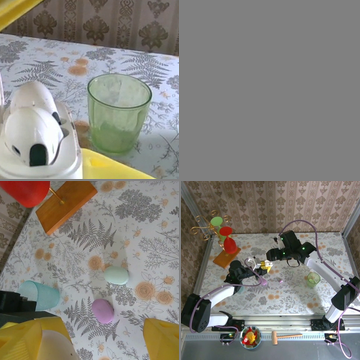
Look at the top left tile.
Camera-to-pale earbud at x=30, y=140 range in centimeters? Roughly is fine. Answer in a sentence.
Answer: The pale earbud at x=30, y=140 lies at roughly 6 cm from the camera.
Camera-to-point x=153, y=57 range in centimeters? Roughly is fine. Answer in a sentence.
Answer: Point x=153, y=57 lies at roughly 69 cm from the camera.
Camera-to-point x=97, y=84 range in centimeters? Roughly is fine. Answer in a sentence.
Answer: Point x=97, y=84 lies at roughly 42 cm from the camera.
Camera-to-point x=170, y=58 range in centimeters? Roughly is fine. Answer in a sentence.
Answer: Point x=170, y=58 lies at roughly 69 cm from the camera.
Camera-to-point x=91, y=130 range in centimeters? Roughly is fine. Answer in a sentence.
Answer: Point x=91, y=130 lies at roughly 42 cm from the camera.
Camera-to-point x=124, y=72 range in centimeters? Roughly is fine. Answer in a sentence.
Answer: Point x=124, y=72 lies at roughly 62 cm from the camera.
At what distance from the camera does point x=171, y=68 appear in centimeters? Roughly is fine. Answer in a sentence.
Answer: From the viewpoint of this photo, point x=171, y=68 is 65 cm away.
